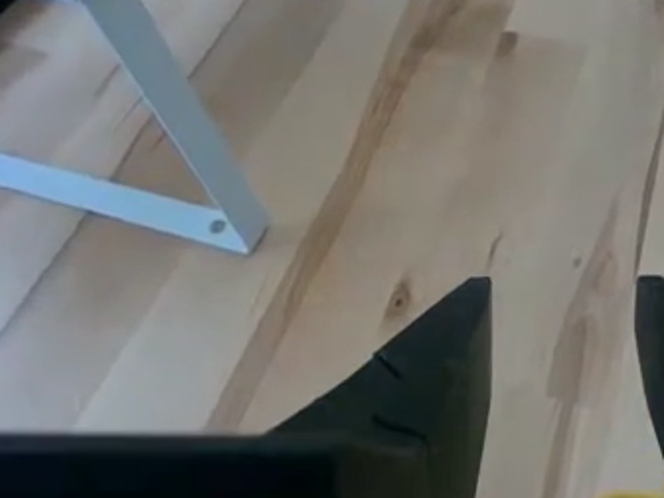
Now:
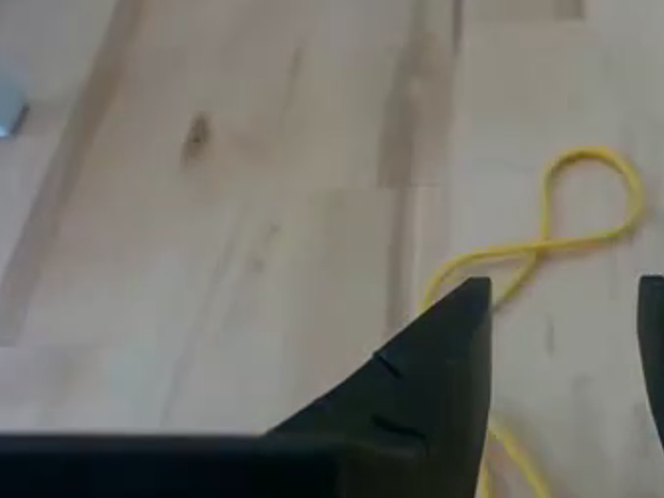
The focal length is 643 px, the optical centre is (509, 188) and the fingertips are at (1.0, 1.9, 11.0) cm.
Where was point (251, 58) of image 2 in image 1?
[456, 233]
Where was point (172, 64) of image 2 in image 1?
[390, 221]
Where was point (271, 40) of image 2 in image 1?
[475, 220]
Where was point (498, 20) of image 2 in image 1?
out of view
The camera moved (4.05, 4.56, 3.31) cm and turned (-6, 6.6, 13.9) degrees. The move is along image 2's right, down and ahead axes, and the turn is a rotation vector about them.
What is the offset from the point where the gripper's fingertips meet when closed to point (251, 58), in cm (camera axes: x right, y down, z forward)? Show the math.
Same point in image 1: (456, 233)
Lens distortion: small
With the camera's turn undone = (456, 233) rotated by (6, -6.6, -13.9) degrees = (386, 187)
Disparity in x = 386 − 251 = 135 px
Pixels from centre = 386 − 509 = -123 px
Depth = (focal length × move right − pixels from centre × move ahead) ÷ disparity = (643 × 4.05 − (-123) × 3.31) ÷ 135 = (2604.15 − (-407.13)) ÷ 135 = 3011.28 ÷ 135 = 22.3 cm
Right of the camera = (x − centre x) × depth ÷ focal length = (251 − 509) × 22.3 ÷ 643 = -8.9 cm
Down from the camera = (y − centre y) × depth ÷ focal length = (58 − 188) × 22.3 ÷ 643 = -4.5 cm
From the fingertips = (right, down, depth) − fingertips = (-8.9, -4.5, 22.3) − (1.0, 1.9, 11.0) = (-9.9, -6.4, 11.3) cm
Would the fingertips close on that exact spot? no
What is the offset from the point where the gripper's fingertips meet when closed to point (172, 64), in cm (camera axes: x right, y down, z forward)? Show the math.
Same point in image 1: (390, 221)
Lens distortion: small
With the camera's turn undone = (390, 221) rotated by (6, -6.6, -13.9) degrees = (316, 192)
Disparity in x = 316 − 172 = 144 px
Pixels from centre = 316 − 509 = -193 px
Depth = (focal length × move right − pixels from centre × move ahead) ÷ disparity = (643 × 4.05 − (-193) × 3.31) ÷ 144 = (2604.15 − (-638.83)) ÷ 144 = 3242.98 ÷ 144 = 22.5 cm
Right of the camera = (x − centre x) × depth ÷ focal length = (172 − 509) × 22.5 ÷ 643 = -11.8 cm
Down from the camera = (y − centre y) × depth ÷ focal length = (64 − 188) × 22.5 ÷ 643 = -4.3 cm
From the fingertips = (right, down, depth) − fingertips = (-11.8, -4.3, 22.5) − (1.0, 1.9, 11.0) = (-12.8, -6.2, 11.5) cm
Would the fingertips close on that exact spot? no
